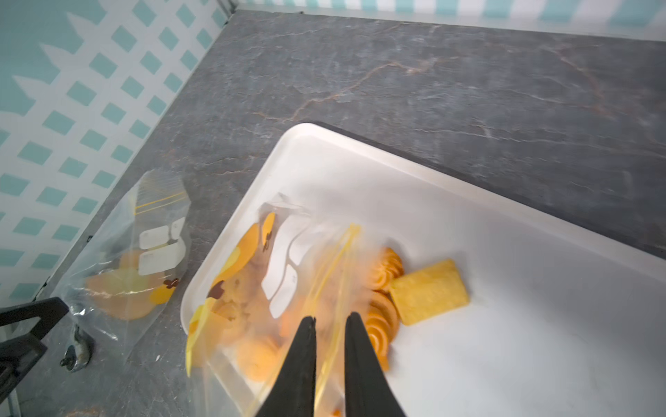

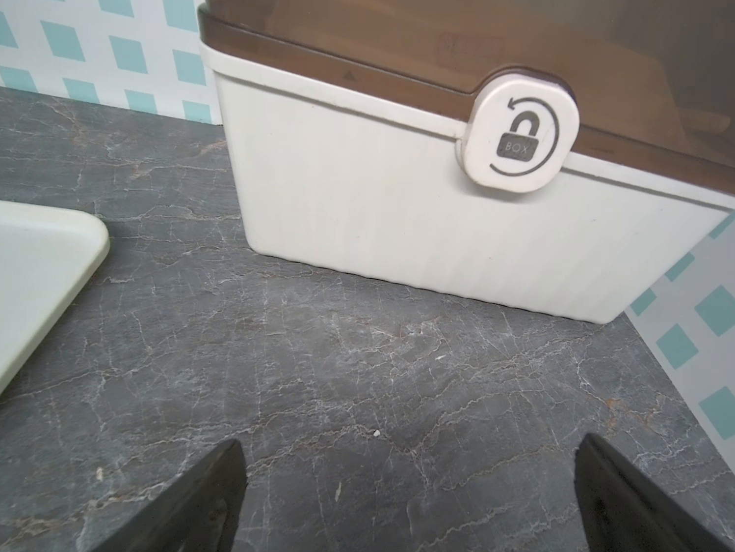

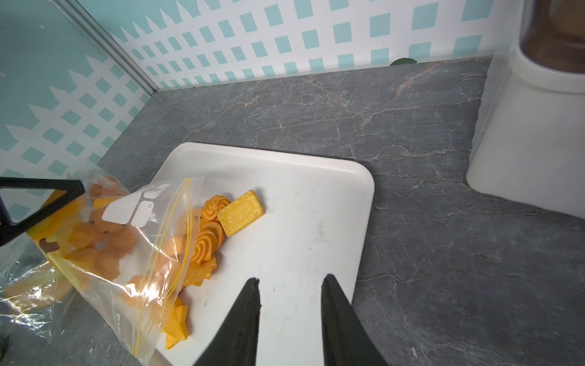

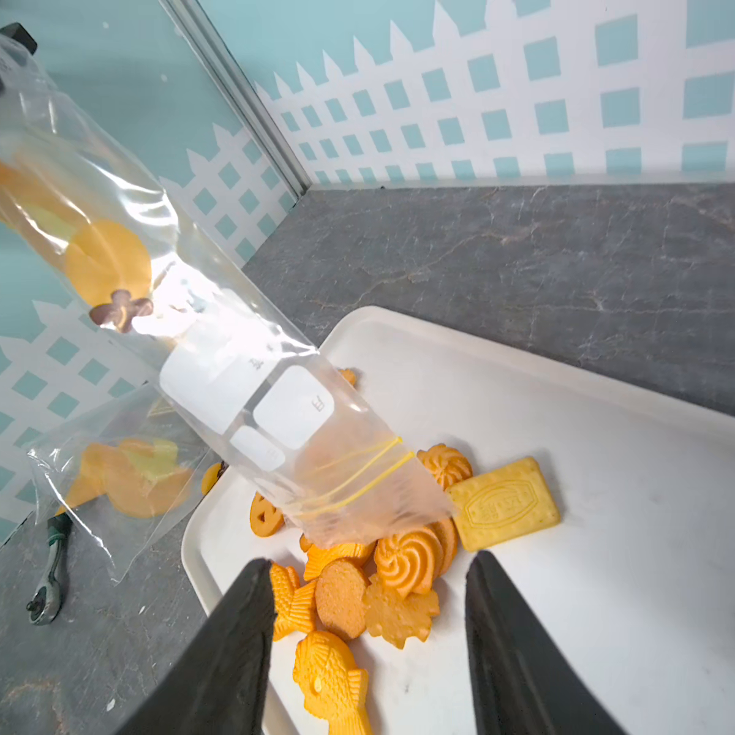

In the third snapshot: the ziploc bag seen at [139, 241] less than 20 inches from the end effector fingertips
yep
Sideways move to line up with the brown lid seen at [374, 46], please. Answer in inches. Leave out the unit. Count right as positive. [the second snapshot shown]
-0.6
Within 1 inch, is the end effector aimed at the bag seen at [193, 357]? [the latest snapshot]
nope
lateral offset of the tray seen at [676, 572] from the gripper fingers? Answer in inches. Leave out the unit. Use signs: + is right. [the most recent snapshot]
5.8
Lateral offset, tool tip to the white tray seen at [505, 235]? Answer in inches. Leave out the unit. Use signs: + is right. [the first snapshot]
5.9
